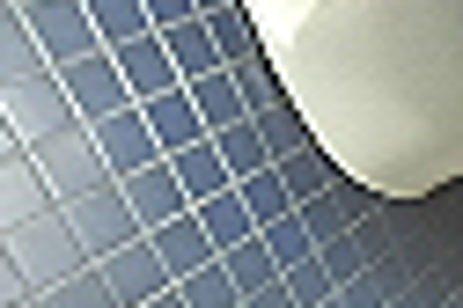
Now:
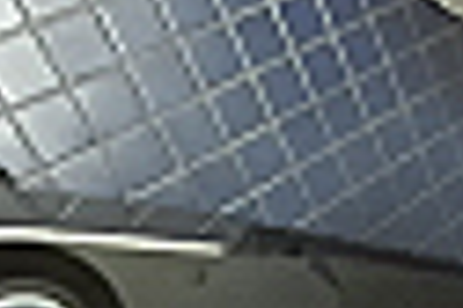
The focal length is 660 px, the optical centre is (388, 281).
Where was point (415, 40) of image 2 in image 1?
[342, 223]
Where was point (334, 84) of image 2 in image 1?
[262, 281]
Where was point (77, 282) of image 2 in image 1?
out of view
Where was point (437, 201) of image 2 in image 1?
out of view
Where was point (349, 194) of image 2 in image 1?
out of view
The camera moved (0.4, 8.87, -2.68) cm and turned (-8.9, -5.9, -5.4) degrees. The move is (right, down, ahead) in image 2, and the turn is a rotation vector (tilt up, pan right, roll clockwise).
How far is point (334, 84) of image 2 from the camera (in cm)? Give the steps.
In image 1: (262, 281)
Lens distortion: small
Without the rotation = (262, 281) rotated by (8.9, 5.9, 5.4) degrees = (336, 170)
Disparity in y = 170 - 84 = 86 px
Pixels from centre = 170 - 281 = -111 px
Depth = (focal length * move down - pixels from centre * move ahead) / disparity = (660 * 8.87 - (-111) * (-2.68)) / 86 = (5854.2 - 297.48) / 86 = 5556.72 / 86 = 64.6 cm
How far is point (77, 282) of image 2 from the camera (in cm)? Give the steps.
In image 1: out of view, so can't triangulate
Depth ~ 31.2 cm
